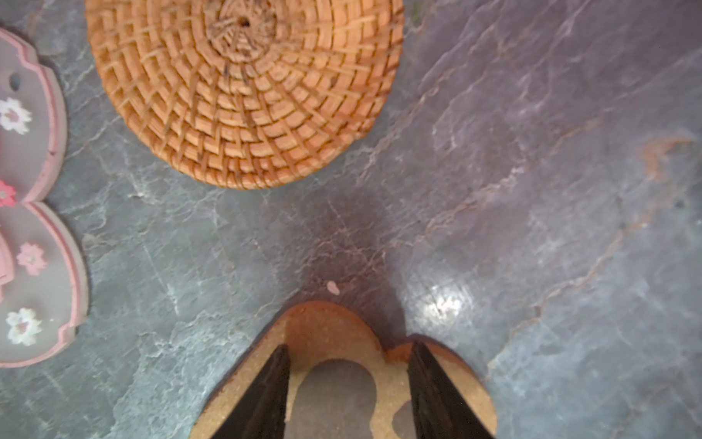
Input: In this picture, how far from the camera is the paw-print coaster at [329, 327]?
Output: Approximately 97 millimetres.
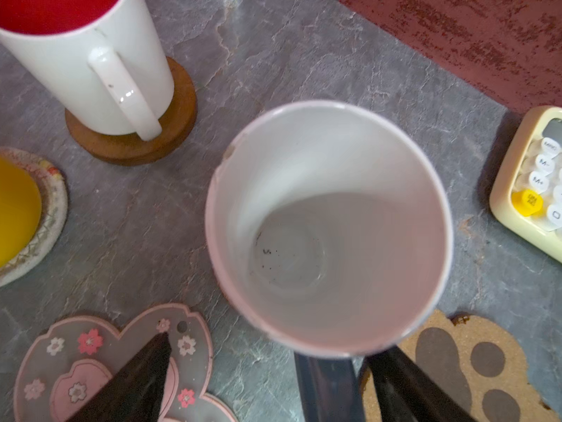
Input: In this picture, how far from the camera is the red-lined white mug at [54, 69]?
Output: Approximately 125 millimetres.
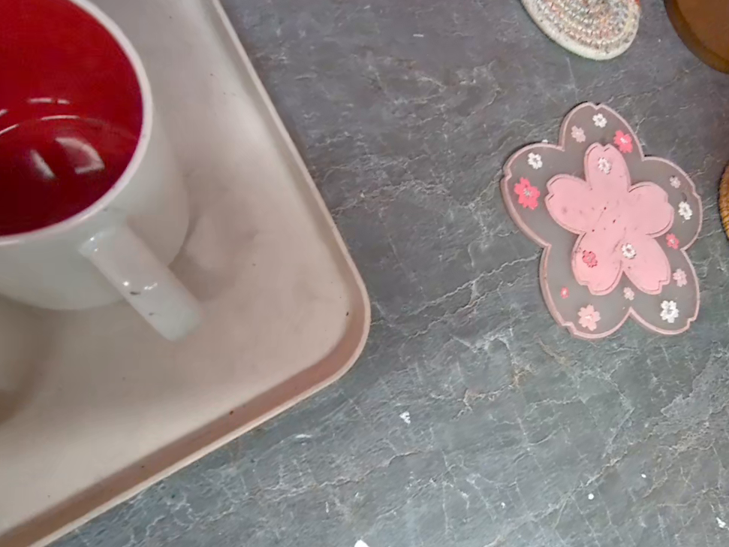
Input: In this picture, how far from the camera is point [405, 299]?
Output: Approximately 270 millimetres.
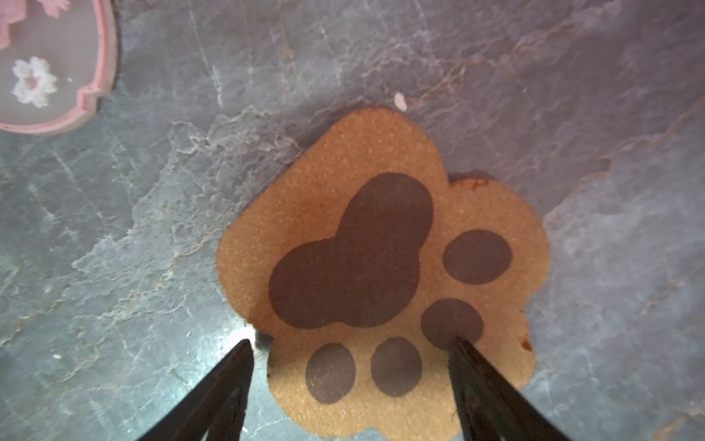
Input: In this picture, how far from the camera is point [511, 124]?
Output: Approximately 88 millimetres.
